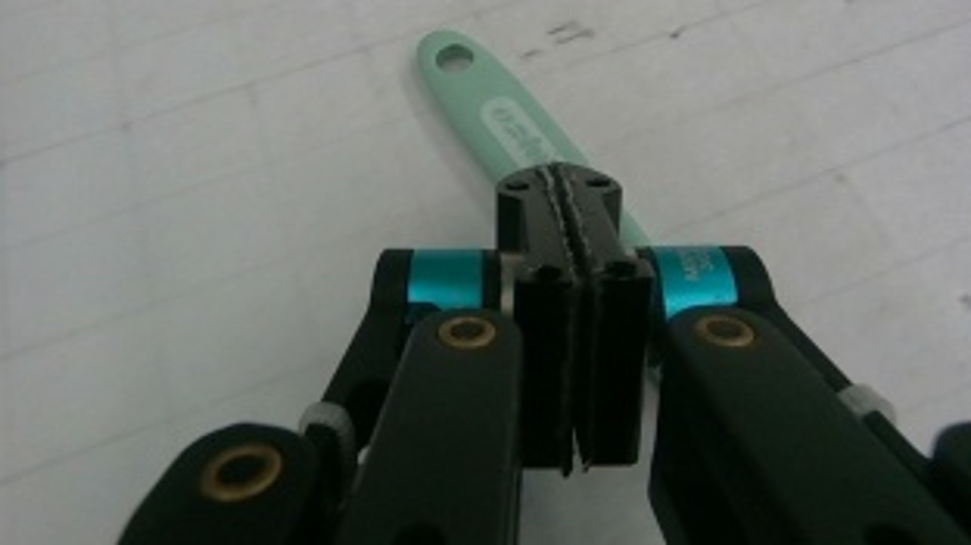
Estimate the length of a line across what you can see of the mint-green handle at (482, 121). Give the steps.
Actual span ≈ 1.6 cm
Endpoints: (460, 139), (523, 89)
Span in the image = √((523 − 460)² + (139 − 89)²) = 80 px
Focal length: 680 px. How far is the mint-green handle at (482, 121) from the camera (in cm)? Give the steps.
Distance from the camera = focal length × actual span / span in the image = 680 × 1.6 / 80 = 13.6 cm
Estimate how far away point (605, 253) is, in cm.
7.9
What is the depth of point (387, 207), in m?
0.119
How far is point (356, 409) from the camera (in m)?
0.073
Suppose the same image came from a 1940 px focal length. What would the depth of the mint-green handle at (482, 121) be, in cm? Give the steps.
Distance from the camera = focal length × actual span / span in the image = 1940 × 1.6 / 80 = 38.8 cm
